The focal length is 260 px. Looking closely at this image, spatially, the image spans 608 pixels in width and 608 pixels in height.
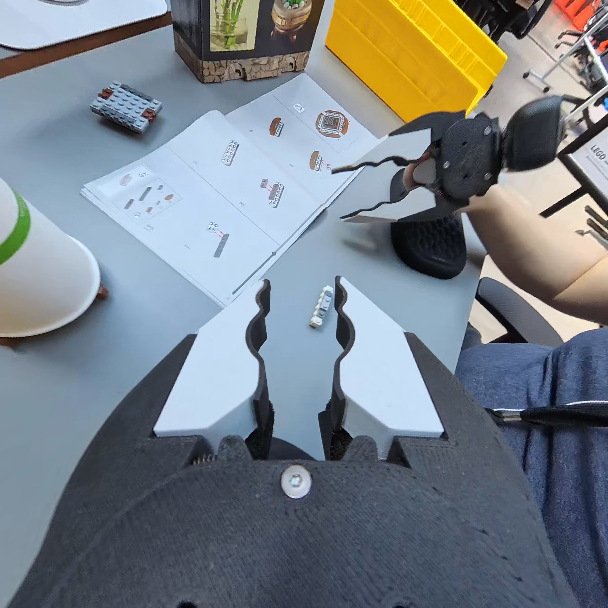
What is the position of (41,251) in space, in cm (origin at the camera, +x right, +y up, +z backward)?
(-15.4, 3.1, -14.9)

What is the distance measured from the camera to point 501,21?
48.72 inches

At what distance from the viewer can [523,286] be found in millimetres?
404

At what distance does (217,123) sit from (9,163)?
20.6 cm

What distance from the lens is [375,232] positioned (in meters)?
0.36

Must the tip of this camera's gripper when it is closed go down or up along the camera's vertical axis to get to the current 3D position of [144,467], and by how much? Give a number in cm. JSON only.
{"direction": "down", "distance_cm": 5.0}

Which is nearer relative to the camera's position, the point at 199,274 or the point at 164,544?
the point at 164,544

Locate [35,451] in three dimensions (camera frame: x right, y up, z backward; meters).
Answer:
(-0.183, -0.100, -0.174)

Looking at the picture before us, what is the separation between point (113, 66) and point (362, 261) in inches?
14.64

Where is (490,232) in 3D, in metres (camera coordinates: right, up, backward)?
(0.264, 0.102, -0.361)

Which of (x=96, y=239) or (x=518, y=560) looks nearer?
(x=518, y=560)

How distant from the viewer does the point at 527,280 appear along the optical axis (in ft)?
1.27

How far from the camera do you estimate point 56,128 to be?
0.25 metres

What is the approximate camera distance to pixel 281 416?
23.7 cm

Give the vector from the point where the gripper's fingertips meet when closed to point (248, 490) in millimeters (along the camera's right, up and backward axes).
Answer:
(-10, -50, 104)

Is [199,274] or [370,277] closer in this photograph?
[199,274]

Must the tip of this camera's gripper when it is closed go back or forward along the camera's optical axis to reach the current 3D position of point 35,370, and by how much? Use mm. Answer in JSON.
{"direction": "forward", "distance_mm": 35}

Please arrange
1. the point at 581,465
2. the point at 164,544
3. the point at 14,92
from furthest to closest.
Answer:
the point at 14,92 > the point at 581,465 > the point at 164,544

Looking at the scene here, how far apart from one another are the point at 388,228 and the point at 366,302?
0.30m

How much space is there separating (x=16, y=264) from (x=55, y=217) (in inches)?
4.79

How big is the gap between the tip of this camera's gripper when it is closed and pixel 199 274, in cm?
14.5

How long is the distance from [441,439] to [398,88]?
57.6 centimetres

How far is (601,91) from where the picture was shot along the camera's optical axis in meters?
2.48

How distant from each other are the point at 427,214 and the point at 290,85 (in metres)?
0.31

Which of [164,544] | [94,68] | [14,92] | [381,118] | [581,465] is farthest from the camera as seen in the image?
[381,118]

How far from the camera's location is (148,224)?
0.25 m

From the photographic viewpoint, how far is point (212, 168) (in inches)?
11.69
